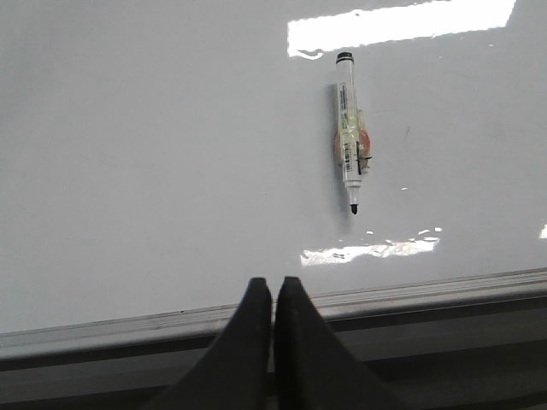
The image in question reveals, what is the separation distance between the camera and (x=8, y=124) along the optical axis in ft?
1.226

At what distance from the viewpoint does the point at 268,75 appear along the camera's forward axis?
1.256 ft

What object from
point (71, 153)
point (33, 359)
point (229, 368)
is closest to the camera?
point (229, 368)

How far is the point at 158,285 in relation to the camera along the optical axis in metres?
0.334

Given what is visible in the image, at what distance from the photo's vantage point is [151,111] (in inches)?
14.77

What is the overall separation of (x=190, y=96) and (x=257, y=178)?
0.098 meters

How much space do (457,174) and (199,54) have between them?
9.89 inches

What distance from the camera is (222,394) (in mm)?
64

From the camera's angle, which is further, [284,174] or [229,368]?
[284,174]

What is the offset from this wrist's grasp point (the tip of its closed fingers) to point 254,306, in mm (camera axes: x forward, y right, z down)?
(-22, -4, -7)

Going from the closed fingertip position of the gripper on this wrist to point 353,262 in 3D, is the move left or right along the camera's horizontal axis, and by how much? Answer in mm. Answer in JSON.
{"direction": "right", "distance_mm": 64}

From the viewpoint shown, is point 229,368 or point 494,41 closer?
point 229,368

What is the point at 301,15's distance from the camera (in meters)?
0.398

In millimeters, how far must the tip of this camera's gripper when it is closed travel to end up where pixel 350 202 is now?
227

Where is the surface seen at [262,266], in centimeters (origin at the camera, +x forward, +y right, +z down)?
(33.8, -0.9, 6.3)

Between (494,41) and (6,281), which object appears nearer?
(6,281)

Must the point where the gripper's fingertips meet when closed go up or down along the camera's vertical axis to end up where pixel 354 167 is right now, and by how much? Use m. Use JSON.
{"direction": "up", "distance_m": 0.049}

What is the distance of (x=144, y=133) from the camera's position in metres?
0.370

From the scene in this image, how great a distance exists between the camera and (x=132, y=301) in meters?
0.331

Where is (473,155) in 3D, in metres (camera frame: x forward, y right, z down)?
(0.361, 0.170, -0.028)

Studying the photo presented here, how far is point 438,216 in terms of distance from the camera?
0.348 metres

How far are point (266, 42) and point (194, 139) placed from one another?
11.4 cm

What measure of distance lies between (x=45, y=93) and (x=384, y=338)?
14.20 inches

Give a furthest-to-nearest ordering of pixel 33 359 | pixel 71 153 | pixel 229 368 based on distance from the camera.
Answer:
pixel 71 153 → pixel 33 359 → pixel 229 368

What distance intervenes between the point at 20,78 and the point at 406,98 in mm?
347

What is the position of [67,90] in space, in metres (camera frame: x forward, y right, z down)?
(0.382, -0.185, -0.088)

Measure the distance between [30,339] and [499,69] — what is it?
1.476 feet
